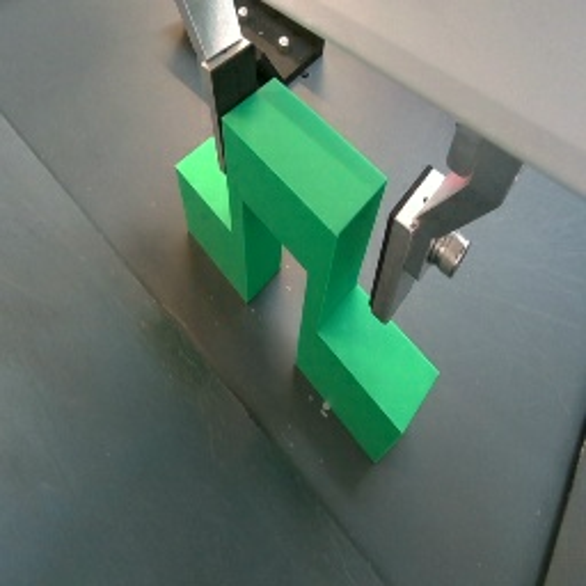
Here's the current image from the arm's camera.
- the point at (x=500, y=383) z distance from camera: 0.212 metres.
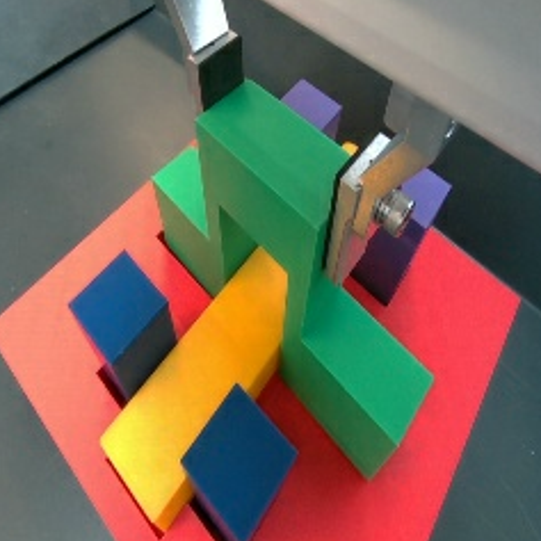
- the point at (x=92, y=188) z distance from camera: 0.312 metres.
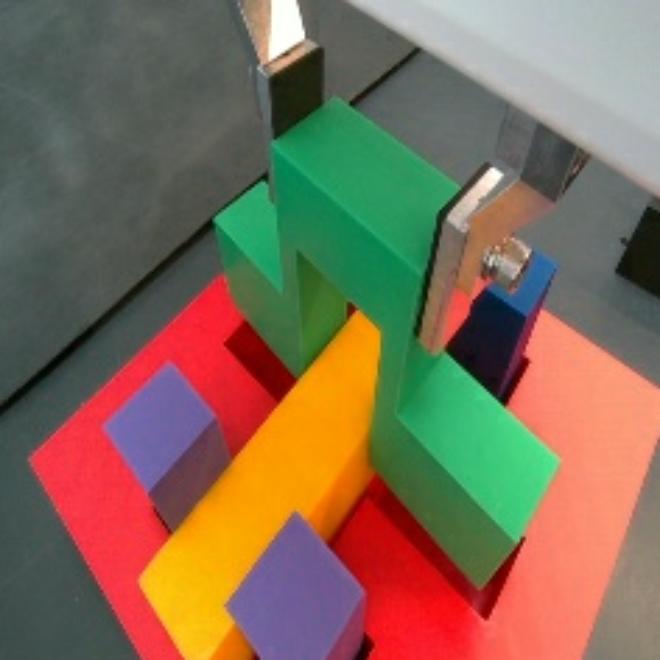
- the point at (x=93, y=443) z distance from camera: 0.218 metres.
